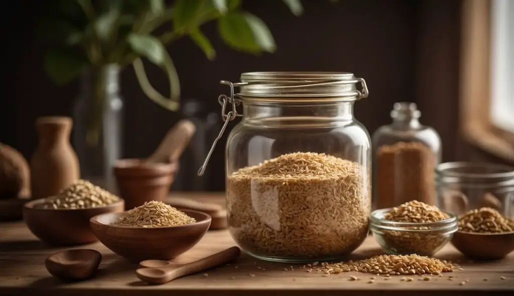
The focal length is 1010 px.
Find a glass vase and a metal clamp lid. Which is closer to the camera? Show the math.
Glass vase: pixel (99, 125), depth ≈ 137.7 cm
Metal clamp lid: pixel (279, 89), depth ≈ 94.0 cm
Depths: 94.0 < 137.7
Answer: metal clamp lid
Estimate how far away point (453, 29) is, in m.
1.666
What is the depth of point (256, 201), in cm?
93.3
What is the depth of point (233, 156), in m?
0.982
